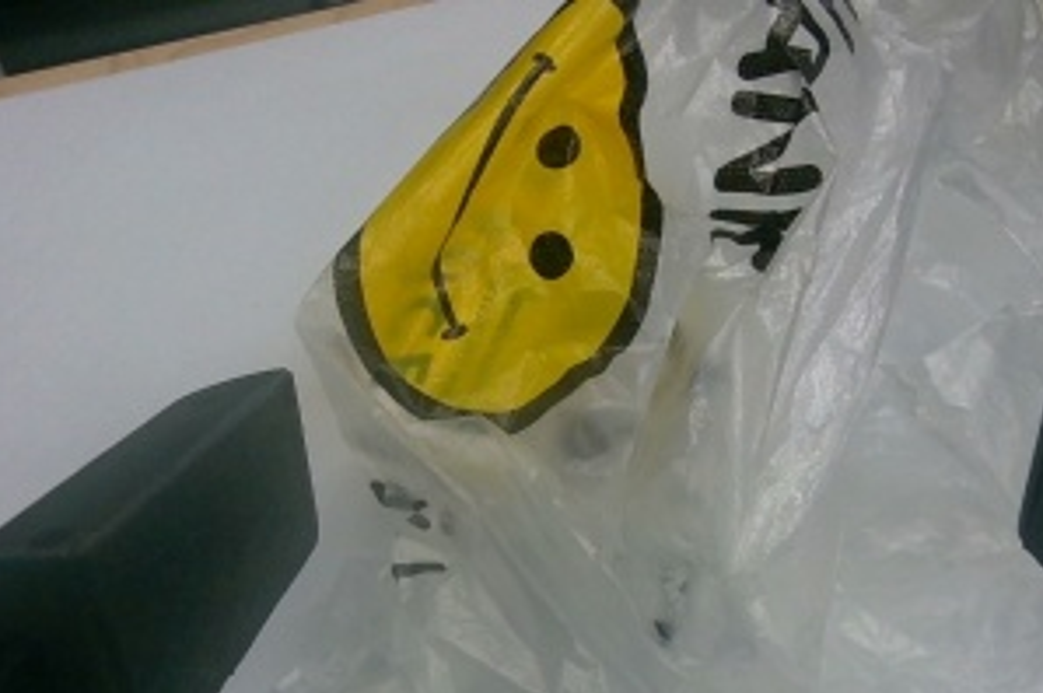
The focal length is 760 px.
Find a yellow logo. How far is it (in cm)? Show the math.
Position in the image: (498, 260)
Edges: (446, 138), (639, 316)
Size in pixels = sqrt((639 - 446)^2 + (316 - 138)^2) = 263 px
True size: about 6.4 cm
Depth = focal length * true size / size in pixels = 760 * 6.4 / 263 = 18.5 cm
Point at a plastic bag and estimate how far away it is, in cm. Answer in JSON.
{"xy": [701, 621], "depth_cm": 15.2}
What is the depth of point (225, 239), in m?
0.26
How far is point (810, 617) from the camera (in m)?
0.15
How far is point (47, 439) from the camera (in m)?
0.20
